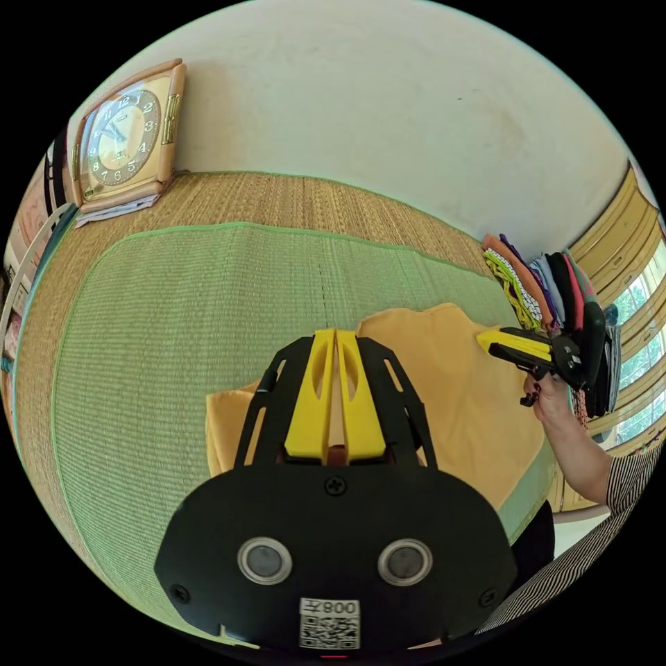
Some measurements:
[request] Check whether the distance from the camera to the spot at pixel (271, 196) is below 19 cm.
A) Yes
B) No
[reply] B
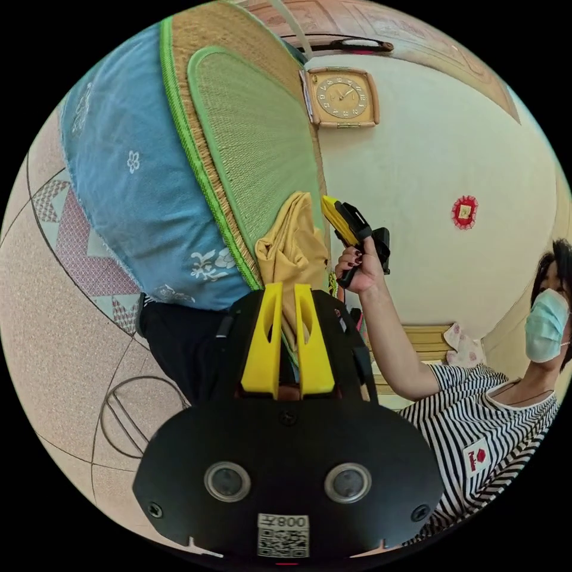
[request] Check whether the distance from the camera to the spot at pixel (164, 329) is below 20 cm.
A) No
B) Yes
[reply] A
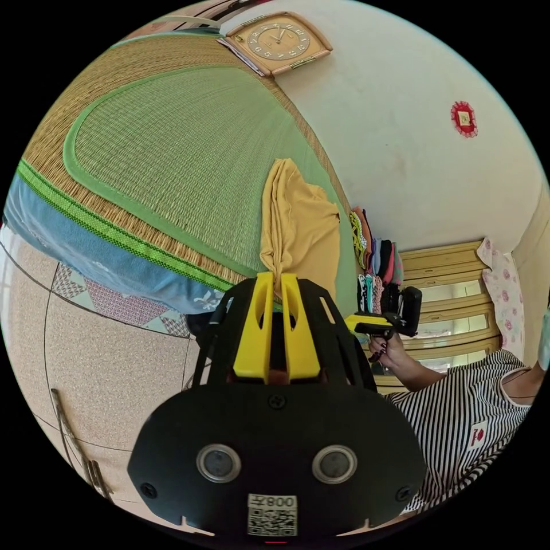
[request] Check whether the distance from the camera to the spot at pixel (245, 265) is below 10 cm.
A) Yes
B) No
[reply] B
